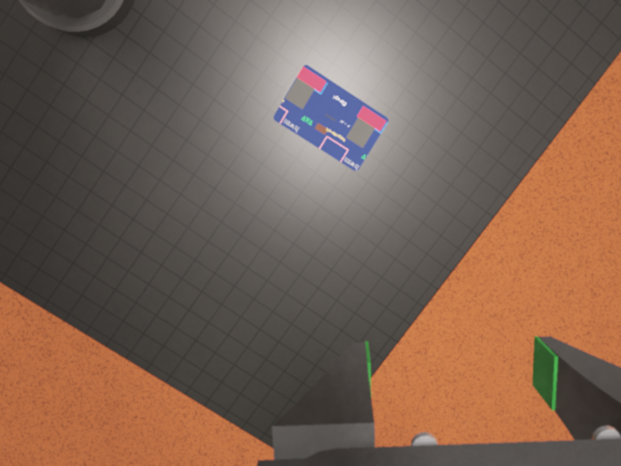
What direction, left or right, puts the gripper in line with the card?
Left.
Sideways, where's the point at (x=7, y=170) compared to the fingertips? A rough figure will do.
Left: 0.32 m.
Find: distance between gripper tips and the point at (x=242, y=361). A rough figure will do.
0.33 m.
